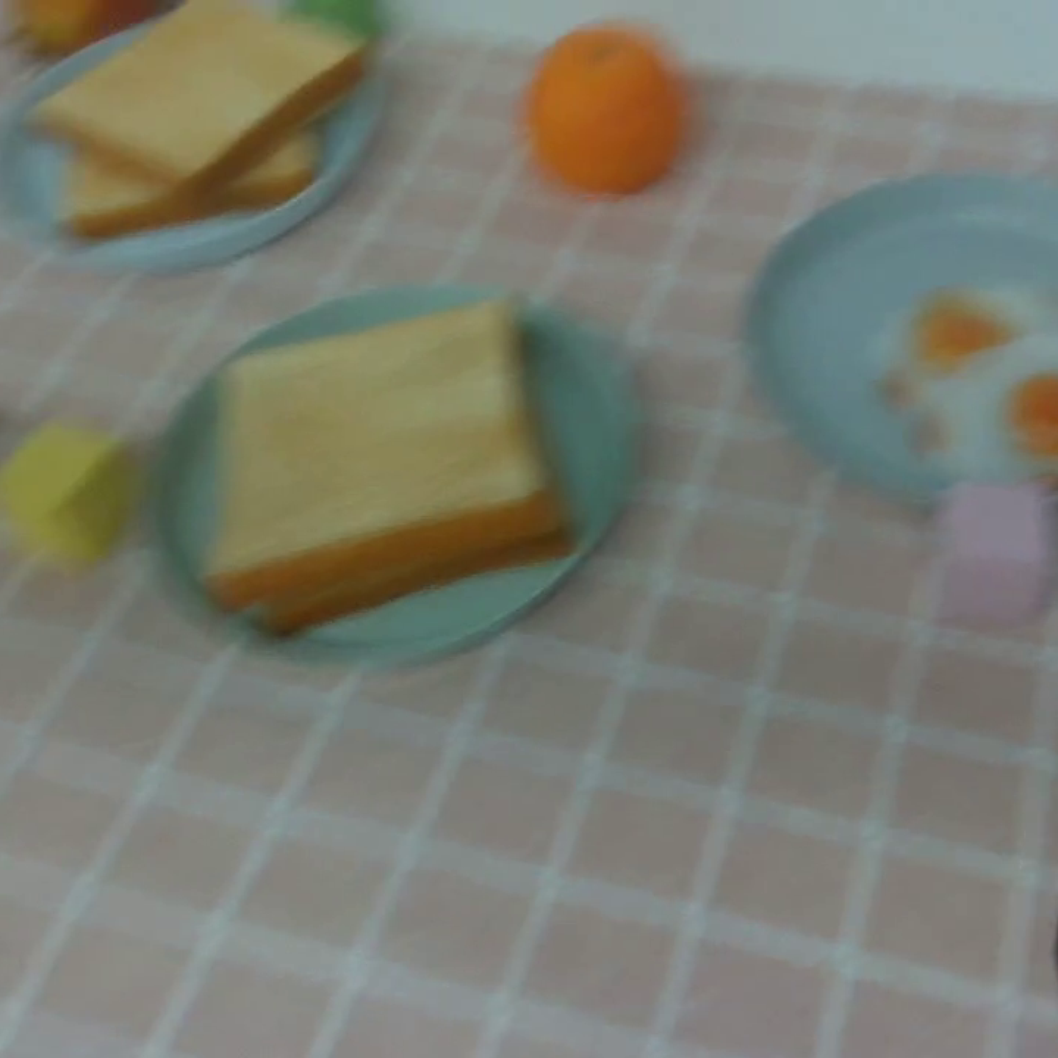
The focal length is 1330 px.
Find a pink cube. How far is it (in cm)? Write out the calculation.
Position in the image: (997, 516)
Edge pixels: (997, 485), (997, 623)
Span in the image = 623 - 485 = 138 px
True span ≈ 4.8 cm
Distance = focal length · true span / span in the image = 1330 · 4.8 / 138 = 46.3 cm
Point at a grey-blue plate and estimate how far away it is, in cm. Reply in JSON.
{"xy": [932, 232], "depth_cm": 59.1}
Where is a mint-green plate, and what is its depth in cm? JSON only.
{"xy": [456, 614], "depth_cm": 48.2}
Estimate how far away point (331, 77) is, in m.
0.638
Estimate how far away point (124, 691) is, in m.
0.473
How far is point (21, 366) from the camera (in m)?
0.583
